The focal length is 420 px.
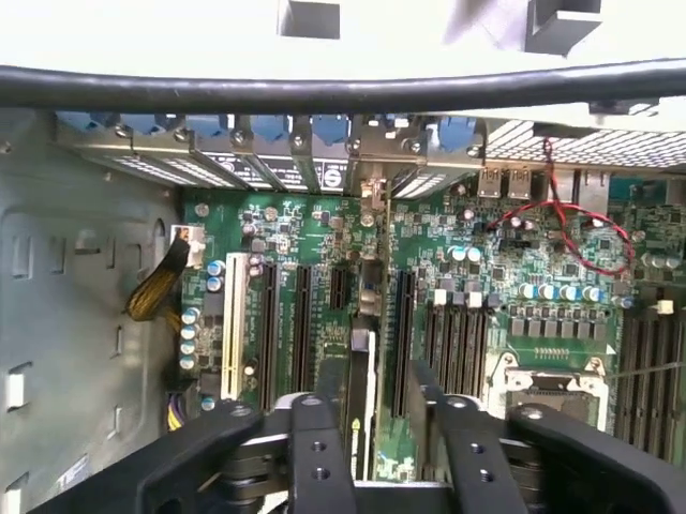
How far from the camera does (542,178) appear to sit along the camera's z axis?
0.778ft

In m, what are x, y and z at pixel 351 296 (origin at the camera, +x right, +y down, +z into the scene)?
(0.005, 0.021, 0.258)

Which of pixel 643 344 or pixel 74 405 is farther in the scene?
pixel 643 344

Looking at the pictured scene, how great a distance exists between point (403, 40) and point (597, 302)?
206 mm

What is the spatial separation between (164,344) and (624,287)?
0.931 ft

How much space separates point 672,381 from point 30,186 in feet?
1.149

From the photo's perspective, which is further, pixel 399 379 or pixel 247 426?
pixel 399 379

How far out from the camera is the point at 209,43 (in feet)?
0.331

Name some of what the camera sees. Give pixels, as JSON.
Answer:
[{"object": "gpu", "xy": [363, 397]}]

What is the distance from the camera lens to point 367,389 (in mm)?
186

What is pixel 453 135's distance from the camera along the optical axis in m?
0.136

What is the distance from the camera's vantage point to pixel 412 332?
259mm

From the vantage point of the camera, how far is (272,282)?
0.249m

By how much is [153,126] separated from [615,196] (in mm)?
258

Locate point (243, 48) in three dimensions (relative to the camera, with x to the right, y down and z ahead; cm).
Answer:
(-2.4, -5.1, 10.1)

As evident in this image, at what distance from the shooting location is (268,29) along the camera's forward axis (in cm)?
26.3

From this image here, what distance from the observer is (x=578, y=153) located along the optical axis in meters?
0.191

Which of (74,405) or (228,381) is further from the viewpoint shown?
(228,381)
